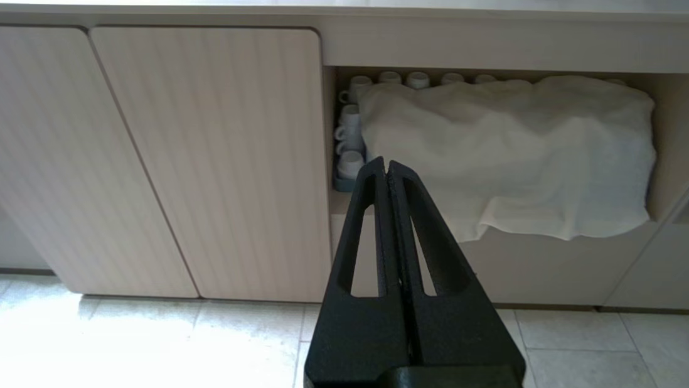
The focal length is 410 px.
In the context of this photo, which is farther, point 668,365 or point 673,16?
point 668,365

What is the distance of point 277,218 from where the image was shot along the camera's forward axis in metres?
0.99

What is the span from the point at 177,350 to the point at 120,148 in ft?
2.02

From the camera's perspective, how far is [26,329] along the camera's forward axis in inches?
47.87

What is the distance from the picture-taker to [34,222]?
1.05 meters

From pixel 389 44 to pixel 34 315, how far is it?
1.32 m

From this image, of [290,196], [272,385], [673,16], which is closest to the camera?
[673,16]

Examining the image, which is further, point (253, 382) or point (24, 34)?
point (253, 382)

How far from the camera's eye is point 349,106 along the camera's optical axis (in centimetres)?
102.9

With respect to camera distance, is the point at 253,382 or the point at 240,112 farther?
the point at 253,382

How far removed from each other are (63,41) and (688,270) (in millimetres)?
1548

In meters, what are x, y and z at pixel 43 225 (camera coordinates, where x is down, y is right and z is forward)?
(0.080, -0.777, 1.059)

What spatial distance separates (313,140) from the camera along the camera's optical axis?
0.83 meters

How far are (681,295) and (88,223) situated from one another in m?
1.65

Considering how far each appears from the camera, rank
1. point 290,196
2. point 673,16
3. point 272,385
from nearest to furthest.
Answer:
point 673,16
point 290,196
point 272,385

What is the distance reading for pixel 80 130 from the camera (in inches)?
33.43

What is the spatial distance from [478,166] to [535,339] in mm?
583

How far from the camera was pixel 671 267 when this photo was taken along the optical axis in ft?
3.50

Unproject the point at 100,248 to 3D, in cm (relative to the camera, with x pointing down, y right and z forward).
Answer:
(14.9, -66.2, 111.1)

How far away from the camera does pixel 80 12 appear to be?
694 mm

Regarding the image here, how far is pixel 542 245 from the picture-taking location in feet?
3.39

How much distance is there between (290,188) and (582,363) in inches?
37.54

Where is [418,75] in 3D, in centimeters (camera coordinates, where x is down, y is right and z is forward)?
(-31.4, 19.5, 106.5)
